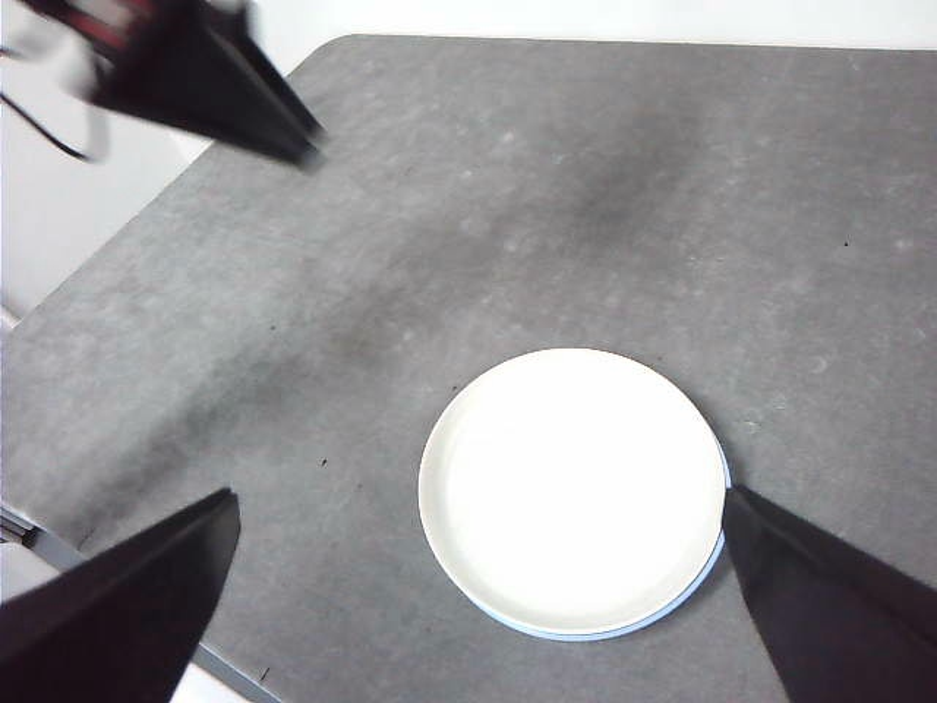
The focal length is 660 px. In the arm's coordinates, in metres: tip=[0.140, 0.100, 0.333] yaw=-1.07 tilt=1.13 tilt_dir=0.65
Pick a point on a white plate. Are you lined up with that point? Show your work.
White plate: at (574, 476)
Where the gripper would land if it went straight down: below the image
Offset right in the image ≈ -0.023 m
Offset up in the image ≈ 0.188 m
Image right, in the arm's axes = (cos(yaw), sin(yaw)) = (cos(-1.07), sin(-1.07)) = (0.480, -0.877)
Image up, in the arm's axes = (-sin(yaw), cos(yaw)) = (0.877, 0.480)
Move = offset right × image right + offset up × image up = -0.023 × (0.480, -0.877) + 0.188 × (0.877, 0.480) = (0.154, 0.110) m
New position = tip + move = (0.140, 0.100) + (0.154, 0.110) = (0.294, 0.210) m
Distance to move = √(0.154² + 0.110²) = 0.189 m
Lined up (within 0.02 m)? 0.189 ≥ 0.02, so no
